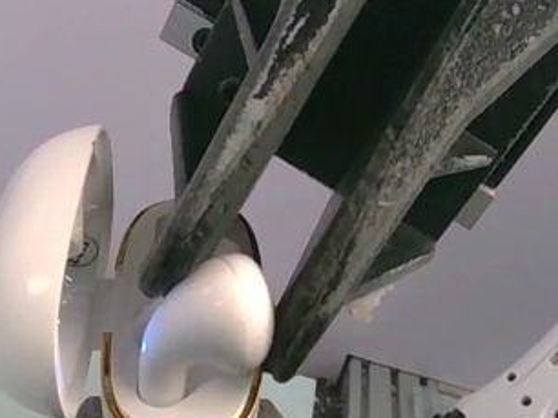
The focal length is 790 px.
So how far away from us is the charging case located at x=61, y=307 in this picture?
The camera is separated from the charging case located at x=61, y=307 by 9.9 centimeters.
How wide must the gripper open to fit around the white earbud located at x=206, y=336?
The breadth of the white earbud located at x=206, y=336 is about 1.3 centimeters.
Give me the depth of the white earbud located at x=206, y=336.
The estimated depth of the white earbud located at x=206, y=336 from the camera is 9.9 centimeters.
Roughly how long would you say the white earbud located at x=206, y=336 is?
Based on the photo, the length of the white earbud located at x=206, y=336 is estimated at 1.8 centimeters.
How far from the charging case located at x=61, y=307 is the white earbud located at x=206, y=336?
The vector from the white earbud located at x=206, y=336 to the charging case located at x=61, y=307 has a length of 1.9 centimeters.
